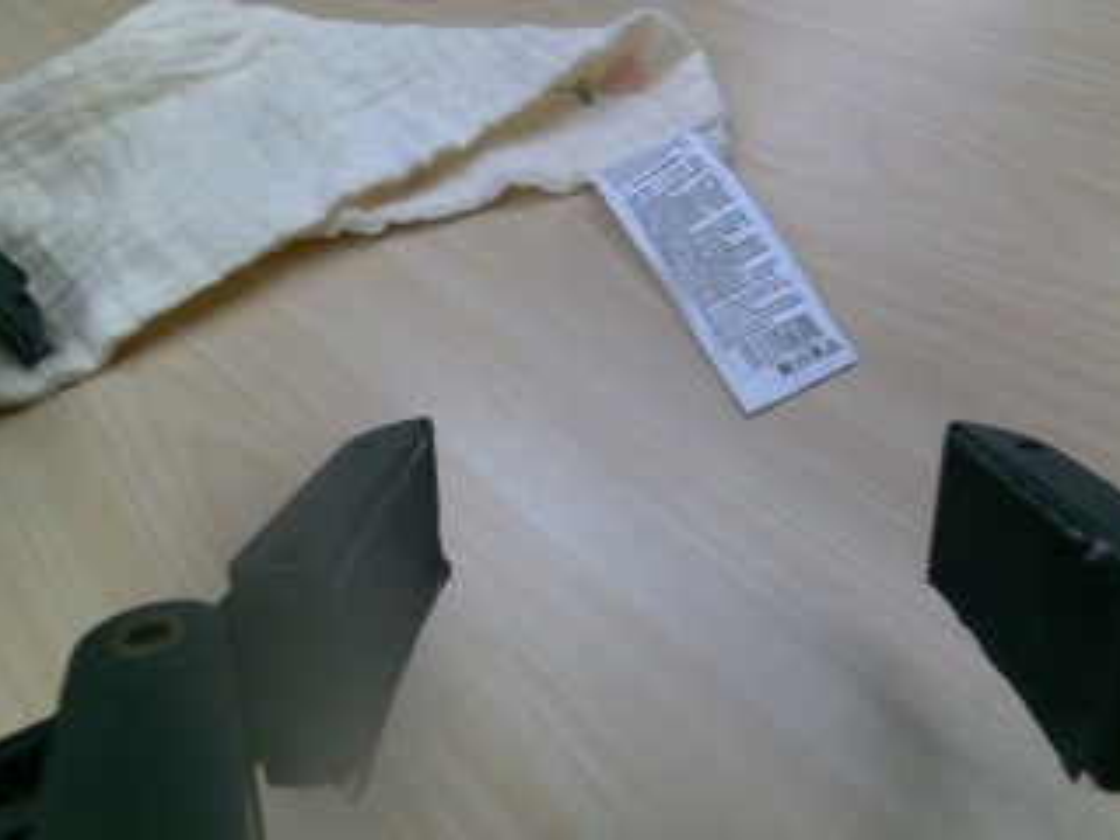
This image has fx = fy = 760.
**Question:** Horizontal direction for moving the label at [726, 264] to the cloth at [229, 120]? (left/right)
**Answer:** left

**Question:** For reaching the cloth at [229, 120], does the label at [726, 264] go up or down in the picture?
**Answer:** up

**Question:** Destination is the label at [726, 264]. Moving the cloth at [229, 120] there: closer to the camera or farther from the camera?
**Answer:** closer

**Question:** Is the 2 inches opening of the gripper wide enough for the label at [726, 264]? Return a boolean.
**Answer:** true

